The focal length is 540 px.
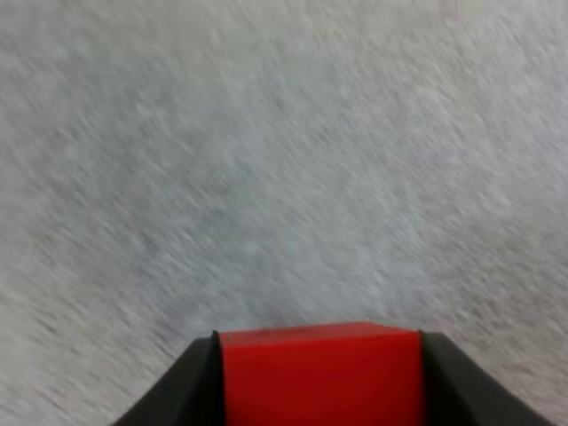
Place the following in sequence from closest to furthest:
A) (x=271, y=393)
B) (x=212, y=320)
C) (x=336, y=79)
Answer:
(x=271, y=393) → (x=212, y=320) → (x=336, y=79)

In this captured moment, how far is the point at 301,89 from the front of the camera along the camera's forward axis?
0.612 ft

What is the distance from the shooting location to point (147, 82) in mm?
180

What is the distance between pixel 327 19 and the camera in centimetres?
19.3

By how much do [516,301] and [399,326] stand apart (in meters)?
0.041

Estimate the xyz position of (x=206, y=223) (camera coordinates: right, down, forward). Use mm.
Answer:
(-27, 1, 174)

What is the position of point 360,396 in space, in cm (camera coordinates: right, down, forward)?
(1.3, 3.2, 9.8)

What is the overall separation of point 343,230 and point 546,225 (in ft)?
0.232

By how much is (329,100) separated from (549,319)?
10.3cm

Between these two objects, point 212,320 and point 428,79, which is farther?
point 428,79

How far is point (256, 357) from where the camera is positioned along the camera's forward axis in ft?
0.315

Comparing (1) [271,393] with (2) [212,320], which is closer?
(1) [271,393]

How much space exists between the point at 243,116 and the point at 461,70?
0.081 meters

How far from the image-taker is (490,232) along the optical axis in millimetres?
184

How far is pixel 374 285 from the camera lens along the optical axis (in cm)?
17.5

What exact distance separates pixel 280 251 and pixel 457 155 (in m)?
0.071

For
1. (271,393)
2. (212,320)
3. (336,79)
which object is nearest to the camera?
(271,393)

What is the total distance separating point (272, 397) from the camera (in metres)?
0.095

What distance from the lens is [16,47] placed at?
6.98 inches

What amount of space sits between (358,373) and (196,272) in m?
0.084

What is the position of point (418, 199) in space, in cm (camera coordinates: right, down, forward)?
(4.3, -0.8, 18.3)

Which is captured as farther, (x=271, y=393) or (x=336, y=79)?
(x=336, y=79)

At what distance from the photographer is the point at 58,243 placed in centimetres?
16.7
